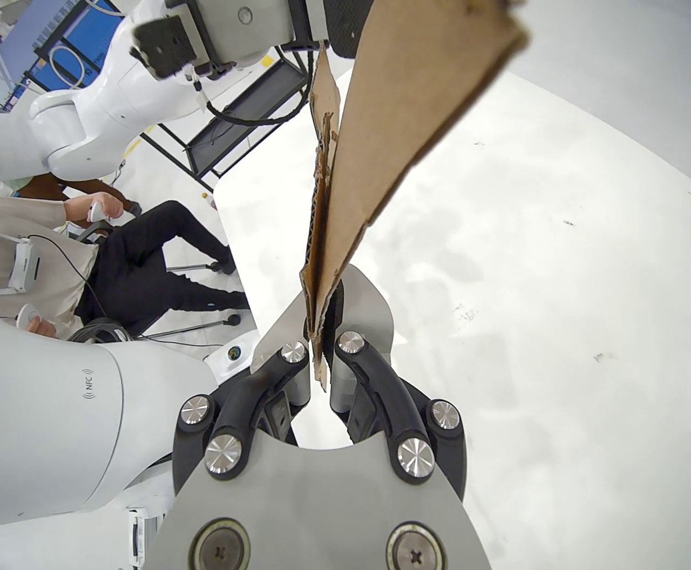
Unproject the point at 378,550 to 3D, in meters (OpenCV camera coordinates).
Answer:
(0.011, 0.050, 0.045)

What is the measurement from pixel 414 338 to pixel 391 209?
0.21 meters

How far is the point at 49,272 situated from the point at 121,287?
0.21 metres

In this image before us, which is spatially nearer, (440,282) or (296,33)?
(296,33)

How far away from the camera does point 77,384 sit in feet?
0.94

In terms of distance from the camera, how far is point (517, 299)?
0.972 ft

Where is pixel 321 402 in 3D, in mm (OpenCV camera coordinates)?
(-4, 171, 363)

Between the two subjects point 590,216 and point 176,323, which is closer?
point 590,216

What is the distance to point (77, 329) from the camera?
35.37 inches

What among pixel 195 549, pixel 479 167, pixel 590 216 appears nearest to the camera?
pixel 195 549

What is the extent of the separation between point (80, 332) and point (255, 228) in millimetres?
778

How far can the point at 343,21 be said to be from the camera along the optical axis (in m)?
0.15

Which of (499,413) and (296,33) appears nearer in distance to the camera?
(296,33)

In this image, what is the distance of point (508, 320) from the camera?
0.29m

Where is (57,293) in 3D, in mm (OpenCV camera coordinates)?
(-890, 40, 856)

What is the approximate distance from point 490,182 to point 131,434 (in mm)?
579

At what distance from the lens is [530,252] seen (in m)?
0.30

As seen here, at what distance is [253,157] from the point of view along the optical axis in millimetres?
649

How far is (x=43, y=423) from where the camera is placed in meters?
0.24

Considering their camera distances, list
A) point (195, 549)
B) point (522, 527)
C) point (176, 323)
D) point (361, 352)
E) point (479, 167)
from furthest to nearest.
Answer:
1. point (176, 323)
2. point (479, 167)
3. point (522, 527)
4. point (361, 352)
5. point (195, 549)

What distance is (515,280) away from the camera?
0.996 ft

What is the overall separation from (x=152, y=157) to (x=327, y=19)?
3.25 meters

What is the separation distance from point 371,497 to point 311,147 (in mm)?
608
